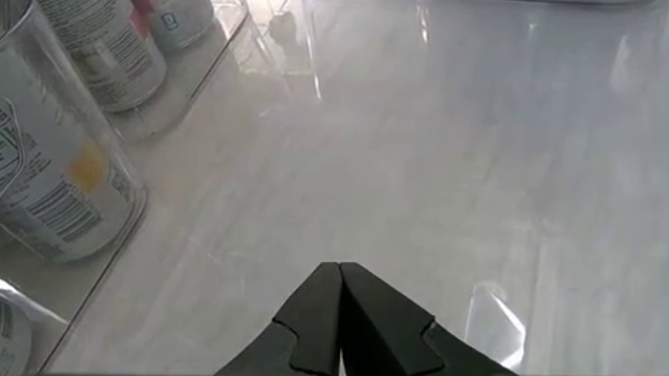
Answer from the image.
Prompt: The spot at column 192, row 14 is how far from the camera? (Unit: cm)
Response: Maybe 30.7 cm.

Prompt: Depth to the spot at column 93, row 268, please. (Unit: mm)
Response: The depth is 216 mm.

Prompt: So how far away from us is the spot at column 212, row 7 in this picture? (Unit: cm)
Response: Somewhere near 32.5 cm.

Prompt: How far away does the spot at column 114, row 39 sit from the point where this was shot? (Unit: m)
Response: Around 0.256 m.

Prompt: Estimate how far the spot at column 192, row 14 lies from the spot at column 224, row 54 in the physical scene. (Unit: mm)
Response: Roughly 34 mm.

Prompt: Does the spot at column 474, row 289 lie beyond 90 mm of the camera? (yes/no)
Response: yes

